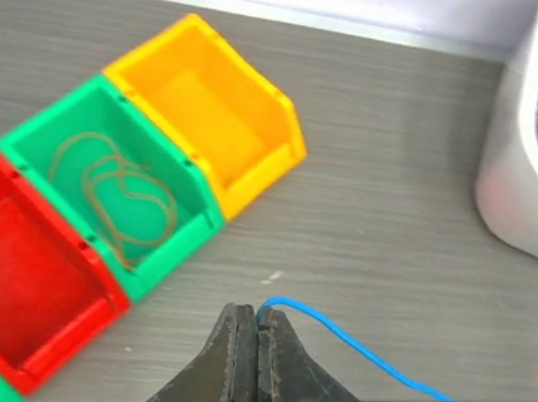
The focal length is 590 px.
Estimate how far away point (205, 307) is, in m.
0.576
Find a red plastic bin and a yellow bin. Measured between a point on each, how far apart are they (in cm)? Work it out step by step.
Red plastic bin: at (8, 272), depth ≈ 54.7 cm
Yellow bin: at (186, 79), depth ≈ 65.5 cm
Gap across the image ≈ 26.3 cm
Depth gap = 65.5 − 54.7 = 10.8 cm
Total distance = √(gap across the image² + depth gap²) = √(26.3² + 10.8²) = 28.4 cm
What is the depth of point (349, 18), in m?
0.743
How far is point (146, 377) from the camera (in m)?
0.544
